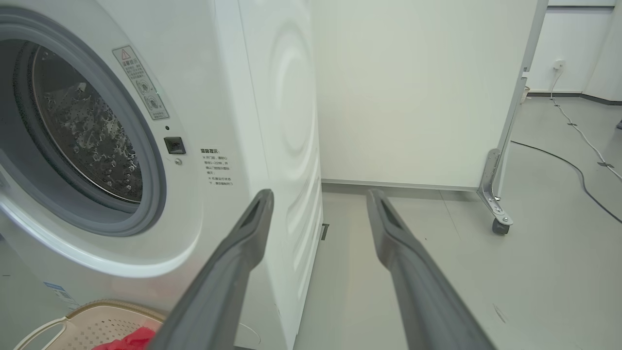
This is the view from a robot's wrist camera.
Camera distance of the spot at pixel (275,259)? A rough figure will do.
0.37 metres.
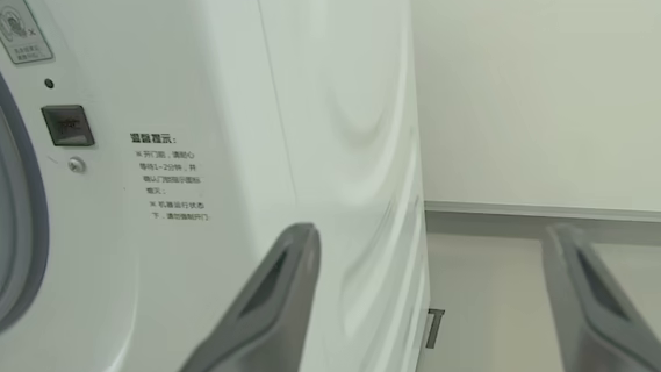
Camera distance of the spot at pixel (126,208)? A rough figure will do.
0.29 metres.
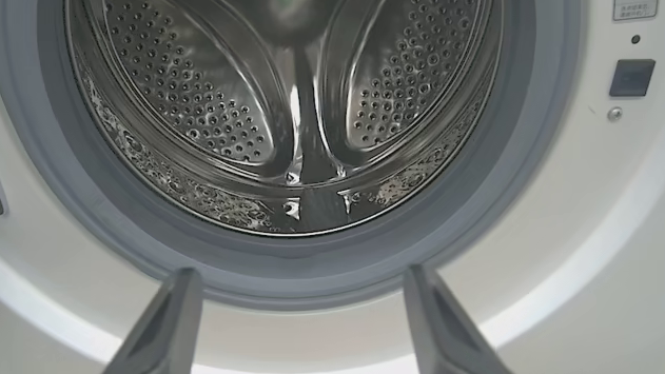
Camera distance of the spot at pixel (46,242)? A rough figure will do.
0.34 metres.
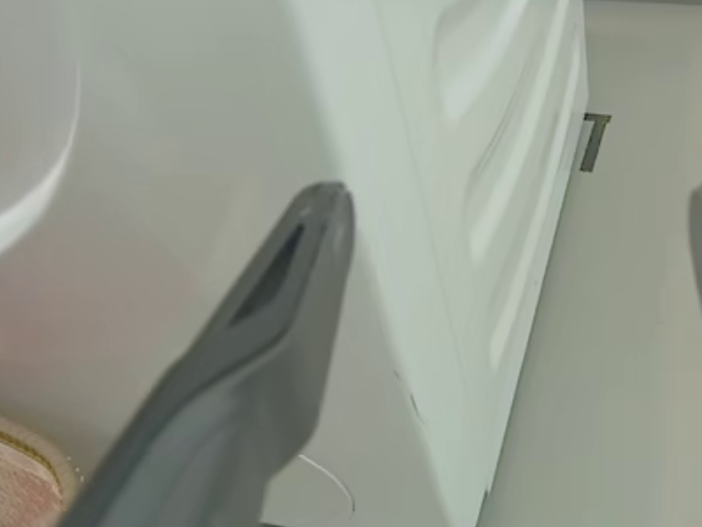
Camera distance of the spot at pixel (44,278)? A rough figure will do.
0.41 metres.
